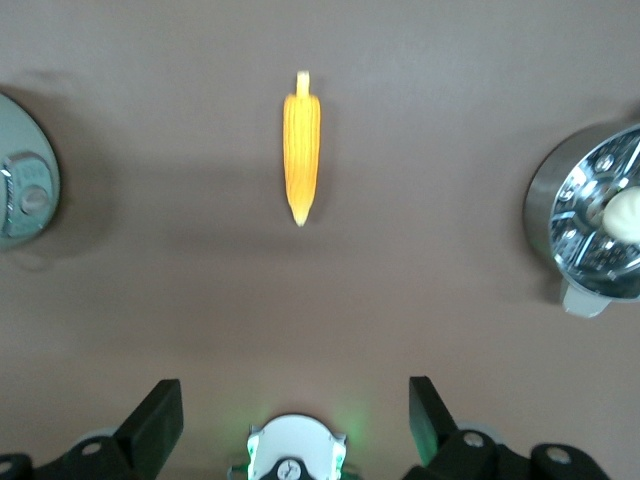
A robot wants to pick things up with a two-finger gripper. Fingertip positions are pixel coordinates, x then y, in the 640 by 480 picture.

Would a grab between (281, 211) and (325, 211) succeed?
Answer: No

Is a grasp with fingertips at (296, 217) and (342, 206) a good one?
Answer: No

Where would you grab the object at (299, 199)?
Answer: [[279, 153], [325, 153]]

